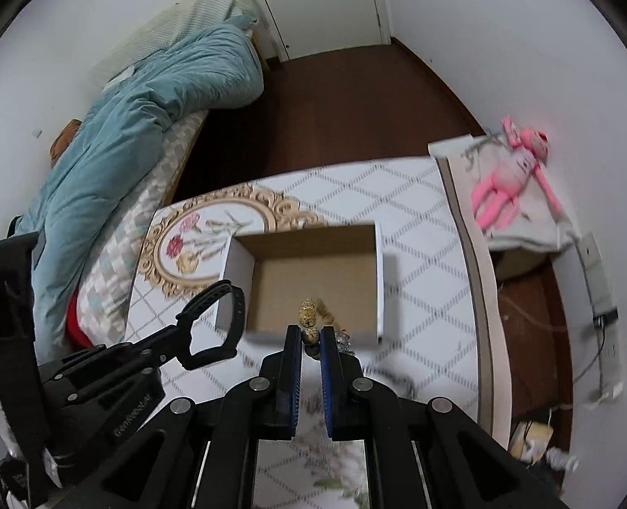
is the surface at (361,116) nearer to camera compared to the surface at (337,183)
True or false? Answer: False
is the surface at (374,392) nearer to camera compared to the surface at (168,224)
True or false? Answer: True
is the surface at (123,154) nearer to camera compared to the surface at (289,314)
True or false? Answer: False
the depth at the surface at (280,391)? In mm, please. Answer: About 76 millimeters
